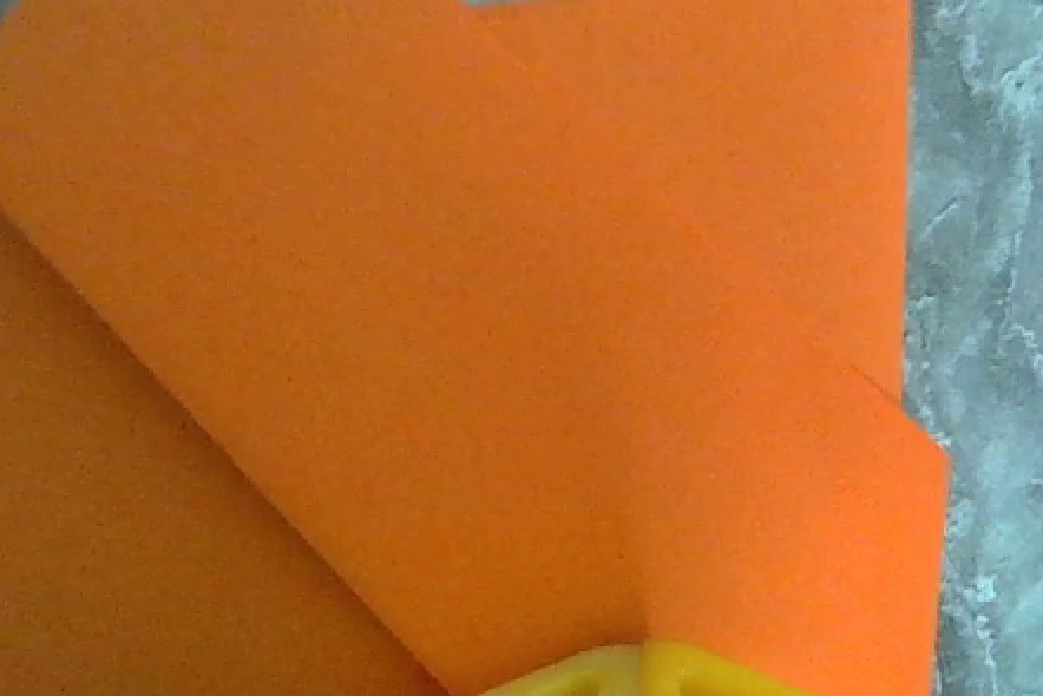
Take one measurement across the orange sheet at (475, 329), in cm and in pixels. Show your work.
Actual size ≈ 4.0 cm
Opposite edges: (281, 511), (660, 156)
Size in the image = √((660 − 281)² + (511 − 156)²) = 519 px
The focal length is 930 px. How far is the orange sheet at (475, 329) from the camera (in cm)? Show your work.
Distance = focal length × actual size ÷ size in the image = 930 × 4.0 ÷ 519 = 7.2 cm
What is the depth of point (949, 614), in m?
0.123
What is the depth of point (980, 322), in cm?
10.7
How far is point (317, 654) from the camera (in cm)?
7.2
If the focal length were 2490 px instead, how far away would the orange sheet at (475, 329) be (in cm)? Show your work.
Distance = focal length × actual size ÷ size in the image = 2490 × 4.0 ÷ 519 = 19.2 cm
